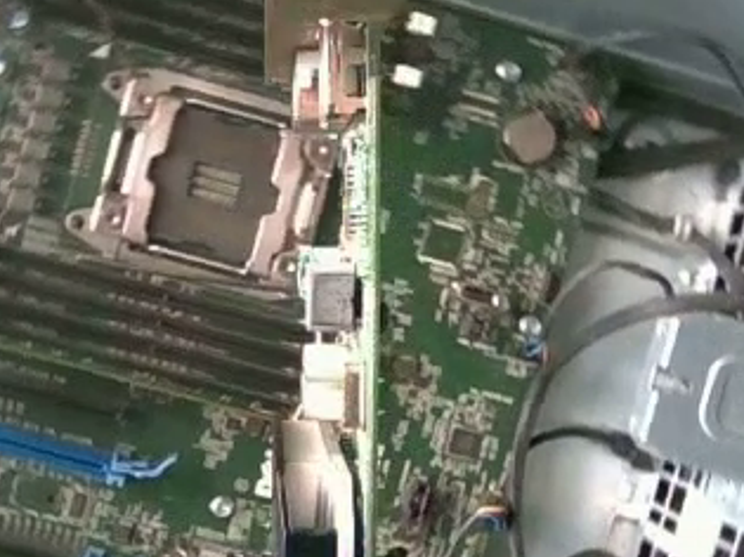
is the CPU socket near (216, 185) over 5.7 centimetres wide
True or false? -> True.
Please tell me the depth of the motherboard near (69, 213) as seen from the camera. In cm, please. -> 35.9 centimetres.
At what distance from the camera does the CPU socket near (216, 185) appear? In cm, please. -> 36.0 centimetres.
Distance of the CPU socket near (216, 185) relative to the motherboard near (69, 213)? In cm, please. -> 5.7 centimetres.
